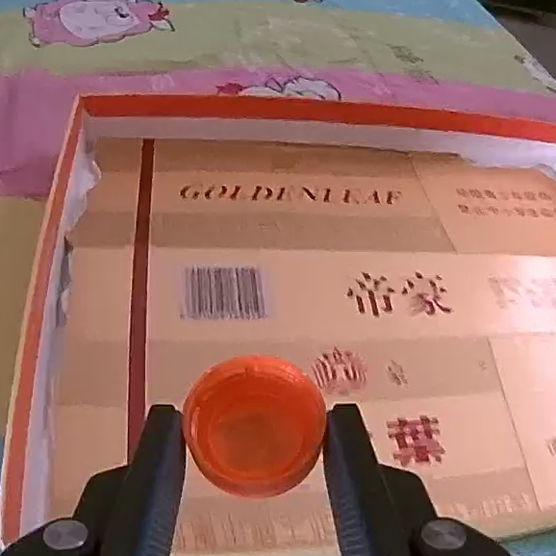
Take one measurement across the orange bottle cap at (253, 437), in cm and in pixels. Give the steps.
Physical size ≈ 3.1 cm
Opposite edges: (253, 355), (253, 498)
Size in pixels = 498 − 355 = 143 px
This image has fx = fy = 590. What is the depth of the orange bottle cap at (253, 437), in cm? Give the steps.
Depth = focal length × physical size / size in pixels = 590 × 3.1 / 143 = 12.8 cm
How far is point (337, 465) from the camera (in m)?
0.108
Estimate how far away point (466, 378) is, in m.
0.234
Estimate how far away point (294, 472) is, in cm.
12.0
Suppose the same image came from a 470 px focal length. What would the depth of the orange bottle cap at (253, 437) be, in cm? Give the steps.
Depth = focal length × physical size / size in pixels = 470 × 3.1 / 143 = 10.2 cm
